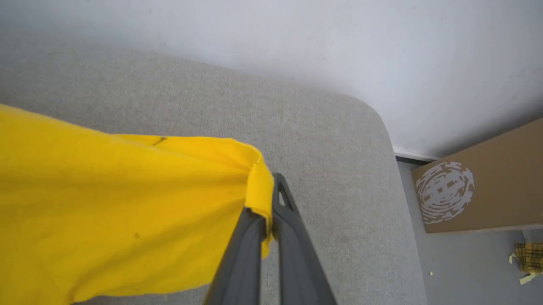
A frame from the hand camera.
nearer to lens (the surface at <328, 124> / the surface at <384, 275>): The surface at <384, 275>.
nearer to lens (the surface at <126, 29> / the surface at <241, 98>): The surface at <241, 98>.
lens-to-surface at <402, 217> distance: 31.9 cm.
